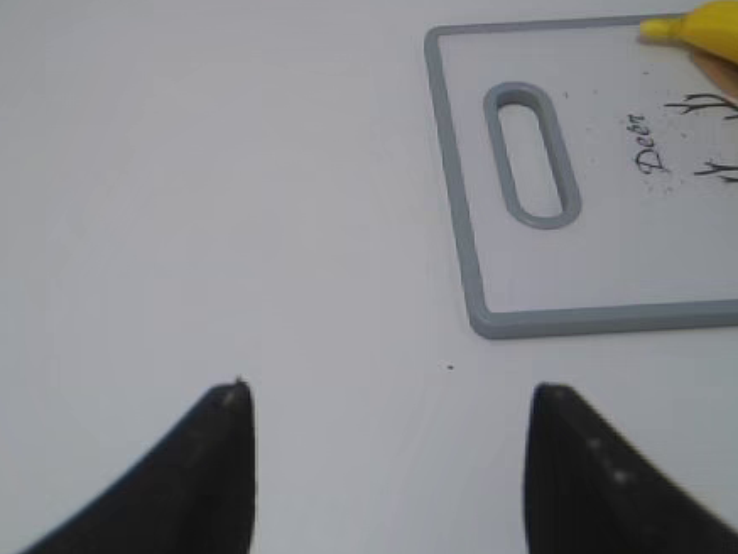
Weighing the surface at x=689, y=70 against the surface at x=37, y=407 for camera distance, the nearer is the surface at x=37, y=407.
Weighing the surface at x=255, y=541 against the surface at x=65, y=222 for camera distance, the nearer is the surface at x=255, y=541.
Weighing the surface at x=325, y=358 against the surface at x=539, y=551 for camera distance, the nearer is the surface at x=539, y=551.
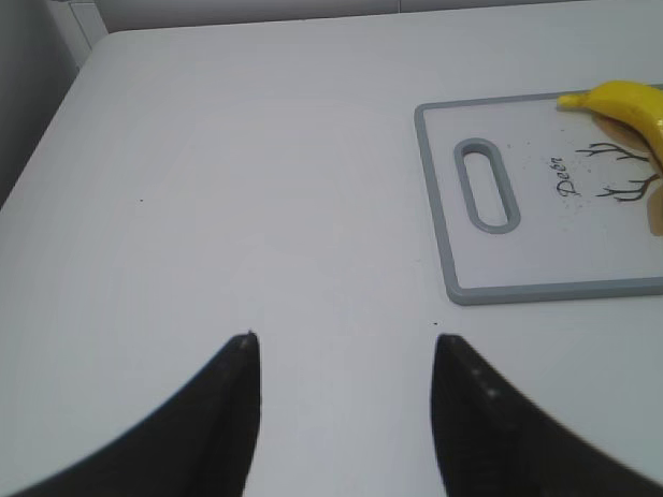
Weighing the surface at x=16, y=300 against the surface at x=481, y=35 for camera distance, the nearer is the surface at x=16, y=300.
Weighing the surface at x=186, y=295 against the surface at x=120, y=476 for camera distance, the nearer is the surface at x=120, y=476.
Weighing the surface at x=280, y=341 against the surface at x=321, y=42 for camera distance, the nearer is the surface at x=280, y=341.
